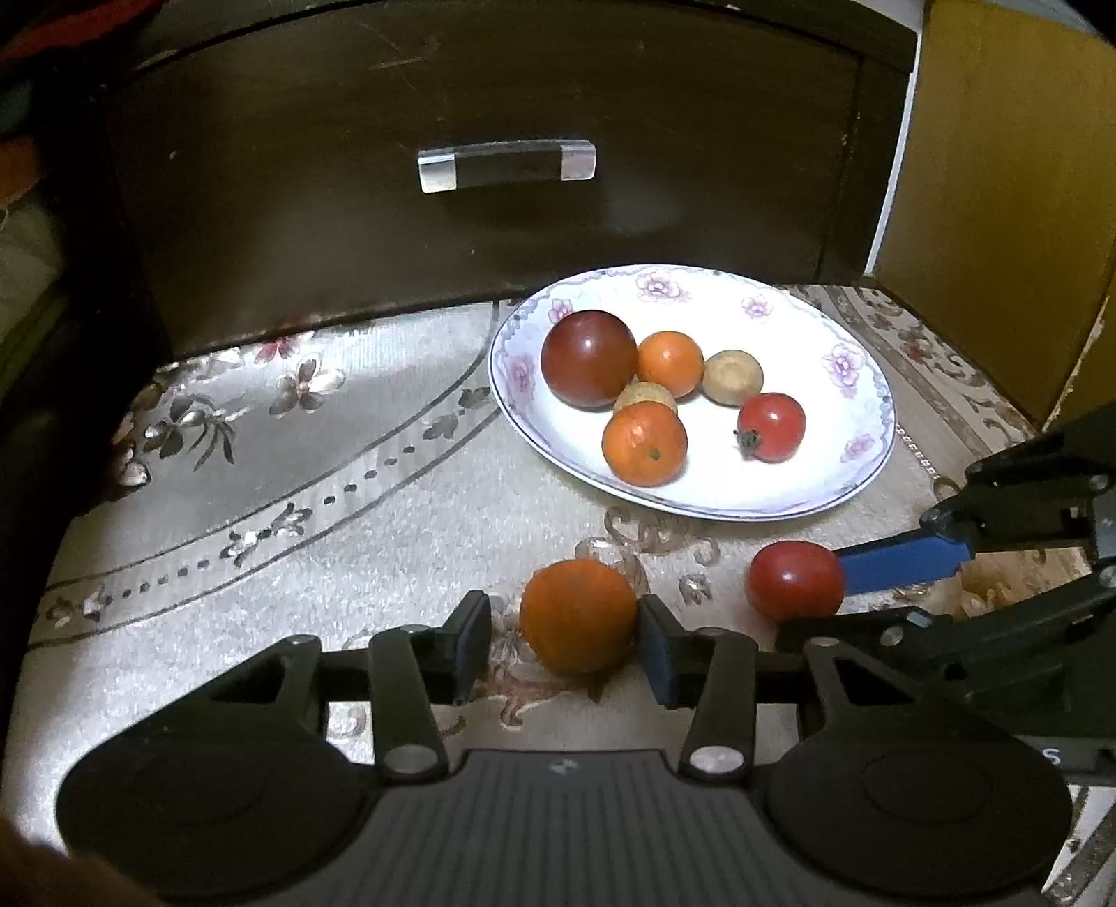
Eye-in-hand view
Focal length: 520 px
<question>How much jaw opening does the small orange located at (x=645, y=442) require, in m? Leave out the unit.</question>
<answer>0.031</answer>
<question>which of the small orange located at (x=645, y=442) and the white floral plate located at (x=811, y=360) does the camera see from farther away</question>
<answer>white floral plate</answer>
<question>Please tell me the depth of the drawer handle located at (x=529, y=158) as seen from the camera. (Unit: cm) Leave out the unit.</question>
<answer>21.9</answer>
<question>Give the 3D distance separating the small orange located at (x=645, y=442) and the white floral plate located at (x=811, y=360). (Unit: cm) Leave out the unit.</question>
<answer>12.6</answer>
